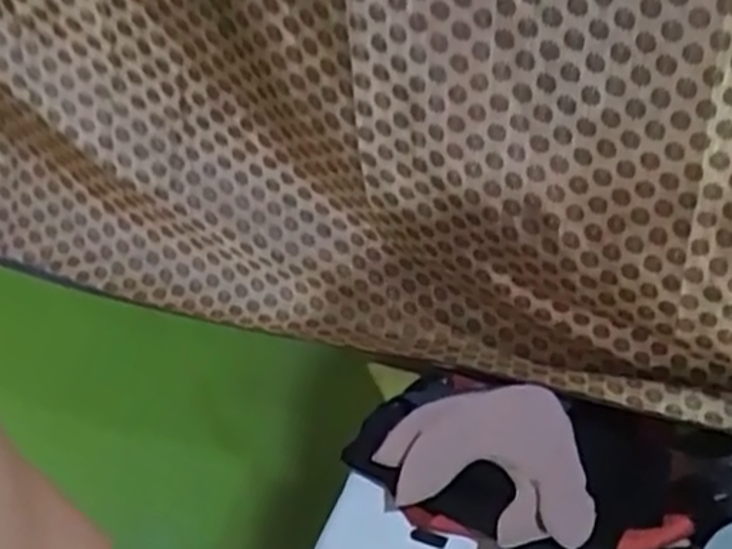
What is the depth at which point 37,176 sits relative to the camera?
3.413 feet

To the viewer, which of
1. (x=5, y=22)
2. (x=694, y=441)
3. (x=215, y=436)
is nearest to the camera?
(x=694, y=441)

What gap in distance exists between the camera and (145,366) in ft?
4.311

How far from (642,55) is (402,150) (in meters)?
0.228

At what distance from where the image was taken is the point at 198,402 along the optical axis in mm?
1299

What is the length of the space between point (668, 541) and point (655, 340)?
0.650 ft

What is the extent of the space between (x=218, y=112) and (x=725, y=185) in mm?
501

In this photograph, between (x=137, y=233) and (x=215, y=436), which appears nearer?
(x=137, y=233)

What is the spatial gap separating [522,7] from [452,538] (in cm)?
43.3

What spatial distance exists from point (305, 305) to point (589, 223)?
14.27 inches

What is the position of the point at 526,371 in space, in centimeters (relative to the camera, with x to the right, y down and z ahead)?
(16.1, 9.7, 87.0)

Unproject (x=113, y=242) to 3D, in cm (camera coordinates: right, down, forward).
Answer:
(-28.6, -3.5, 102.9)

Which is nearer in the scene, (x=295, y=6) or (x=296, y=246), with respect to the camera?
(x=295, y=6)

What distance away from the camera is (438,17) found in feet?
2.307

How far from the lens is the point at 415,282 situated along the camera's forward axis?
937 mm

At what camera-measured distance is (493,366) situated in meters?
0.869

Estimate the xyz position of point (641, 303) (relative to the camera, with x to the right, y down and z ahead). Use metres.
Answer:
(0.240, 0.026, 0.754)

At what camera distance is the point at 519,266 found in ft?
2.661

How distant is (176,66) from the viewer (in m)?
0.900

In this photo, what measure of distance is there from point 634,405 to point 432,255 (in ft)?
0.793

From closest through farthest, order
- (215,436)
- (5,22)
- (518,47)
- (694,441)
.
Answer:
(518,47) → (694,441) → (5,22) → (215,436)

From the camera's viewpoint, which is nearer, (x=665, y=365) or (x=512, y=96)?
(x=512, y=96)

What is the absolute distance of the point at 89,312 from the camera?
1.325 meters
